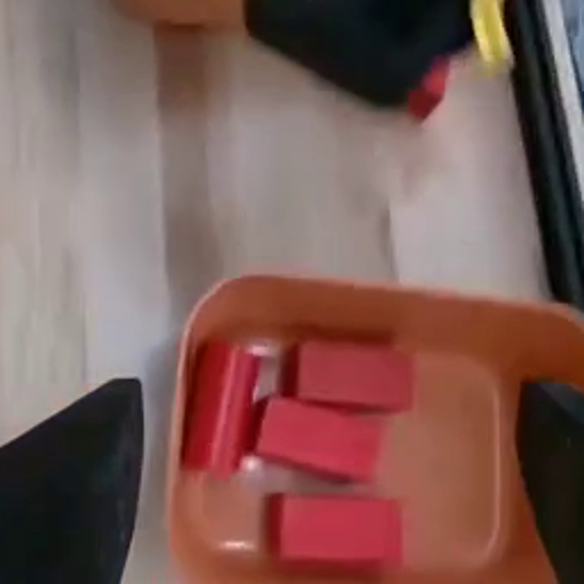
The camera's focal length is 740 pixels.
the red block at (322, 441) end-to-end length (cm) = 6
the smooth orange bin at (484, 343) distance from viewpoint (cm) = 40
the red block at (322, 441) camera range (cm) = 36
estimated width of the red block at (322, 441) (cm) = 3
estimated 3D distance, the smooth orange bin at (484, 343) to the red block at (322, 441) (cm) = 11
